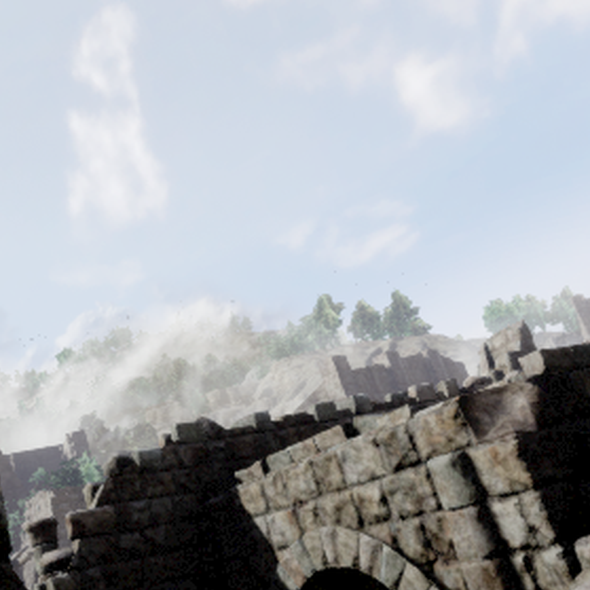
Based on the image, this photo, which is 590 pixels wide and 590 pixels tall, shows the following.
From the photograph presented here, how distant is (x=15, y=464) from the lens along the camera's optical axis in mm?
55988

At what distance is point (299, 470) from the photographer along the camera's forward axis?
8850mm

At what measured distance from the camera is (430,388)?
15.0 meters

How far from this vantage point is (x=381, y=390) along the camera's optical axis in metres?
44.8

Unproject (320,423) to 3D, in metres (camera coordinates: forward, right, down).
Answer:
(12.68, 0.41, 2.46)

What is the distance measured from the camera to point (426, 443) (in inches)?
287

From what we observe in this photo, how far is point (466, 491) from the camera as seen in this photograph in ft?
22.2

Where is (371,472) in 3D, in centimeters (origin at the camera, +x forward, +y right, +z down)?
(788, 83, 208)

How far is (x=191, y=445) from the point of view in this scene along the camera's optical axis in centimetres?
1078

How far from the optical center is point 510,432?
6.64 meters

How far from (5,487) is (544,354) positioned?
4866cm

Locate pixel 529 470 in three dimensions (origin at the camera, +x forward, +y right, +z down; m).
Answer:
(6.45, 2.06, 1.63)

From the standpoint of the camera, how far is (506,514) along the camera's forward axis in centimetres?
659
